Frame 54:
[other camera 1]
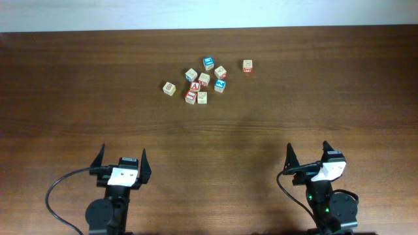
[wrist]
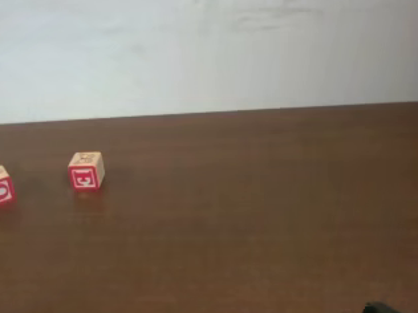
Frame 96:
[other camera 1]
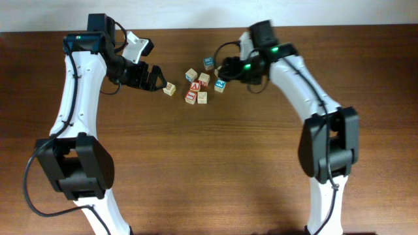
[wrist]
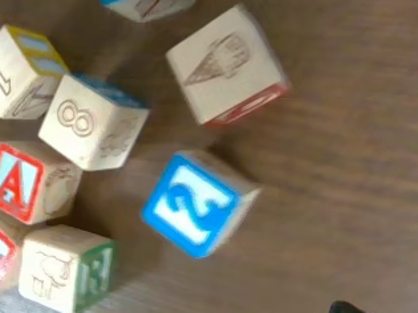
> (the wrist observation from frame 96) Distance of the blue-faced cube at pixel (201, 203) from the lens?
The distance between the lens and the blue-faced cube at pixel (201, 203) is 162 millimeters.
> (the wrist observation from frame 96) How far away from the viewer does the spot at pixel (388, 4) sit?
The spot at pixel (388, 4) is at a depth of 169 millimeters.
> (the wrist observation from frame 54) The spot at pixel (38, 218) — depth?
The distance from the camera to the spot at pixel (38, 218) is 408 millimeters.
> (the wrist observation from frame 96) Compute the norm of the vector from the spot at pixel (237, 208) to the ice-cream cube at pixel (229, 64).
A string stretched from the spot at pixel (237, 208) to the ice-cream cube at pixel (229, 64) would measure 53 millimeters.
